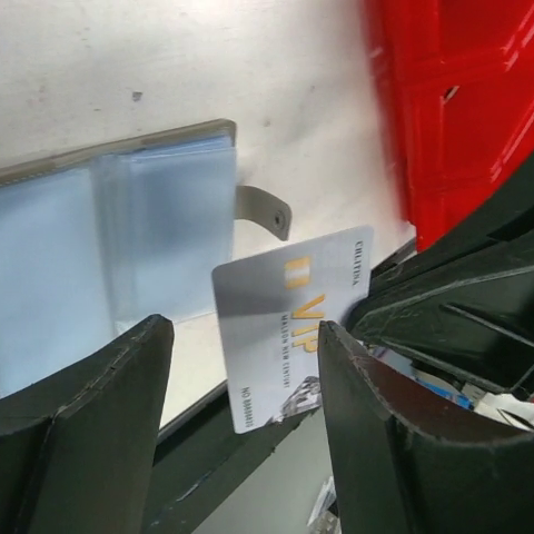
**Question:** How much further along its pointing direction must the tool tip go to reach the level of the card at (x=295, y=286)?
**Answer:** ~1.4 centimetres

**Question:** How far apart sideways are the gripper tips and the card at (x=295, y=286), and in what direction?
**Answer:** right: 1.7 centimetres

